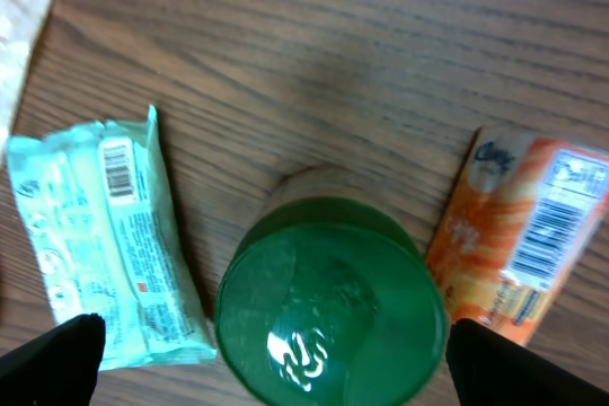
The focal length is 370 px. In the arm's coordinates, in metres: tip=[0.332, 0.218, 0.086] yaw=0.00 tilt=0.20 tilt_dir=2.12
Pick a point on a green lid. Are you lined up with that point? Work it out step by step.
Green lid: at (332, 319)
Spot straight below the gripper: (279, 320)
Error right in the image ≈ 0.014 m
Error up in the image ≈ 0.002 m
Image right, in the arm's axes = (cos(yaw), sin(yaw)) = (cos(0.00), sin(0.00)) = (1.000, 0.000)
Image up, in the arm's axes = (-sin(yaw), cos(yaw)) = (0.000, 1.000)
Move = error right × image right + error up × image up = 0.014 × (1.000, 0.000) + 0.002 × (0.000, 1.000) = (0.014, 0.002) m
Goal = tip + move = (0.332, 0.218) + (0.014, 0.002) = (0.346, 0.220) m
Length of the move = √(0.014² + 0.002²) = 0.014 m
Lined up (within 0.02 m)? 0.014 < 0.02, so yes
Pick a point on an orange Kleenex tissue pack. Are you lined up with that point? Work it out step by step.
Orange Kleenex tissue pack: at (537, 185)
Spot straight below the gripper: (279, 320)
Error right in the image ≈ 0.079 m
Error up in the image ≈ 0.034 m
Image right, in the arm's axes = (cos(yaw), sin(yaw)) = (cos(0.00), sin(0.00)) = (1.000, 0.000)
Image up, in the arm's axes = (-sin(yaw), cos(yaw)) = (0.000, 1.000)
Move = error right × image right + error up × image up = 0.079 × (1.000, 0.000) + 0.034 × (0.000, 1.000) = (0.079, 0.034) m
Goal = tip + move = (0.332, 0.218) + (0.079, 0.034) = (0.411, 0.252) m
Length of the move = √(0.079² + 0.034²) = 0.086 m
Lined up (within 0.02 m)? 0.086 ≥ 0.02, so no
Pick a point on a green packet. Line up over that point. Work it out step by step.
Green packet: at (89, 178)
Spot straight below the gripper: (279, 320)
Error right in the image ≈ -0.098 m
Error up in the image ≈ 0.024 m
Image right, in the arm's axes = (cos(yaw), sin(yaw)) = (cos(0.00), sin(0.00)) = (1.000, 0.000)
Image up, in the arm's axes = (-sin(yaw), cos(yaw)) = (0.000, 1.000)
Move = error right × image right + error up × image up = -0.098 × (1.000, 0.000) + 0.024 × (0.000, 1.000) = (-0.098, 0.024) m
Goal = tip + move = (0.332, 0.218) + (-0.098, 0.024) = (0.234, 0.242) m
Length of the move = √((-0.098)² + 0.024²) = 0.101 m
Lined up before moving (within 0.02 m)? 0.101 ≥ 0.02, so no
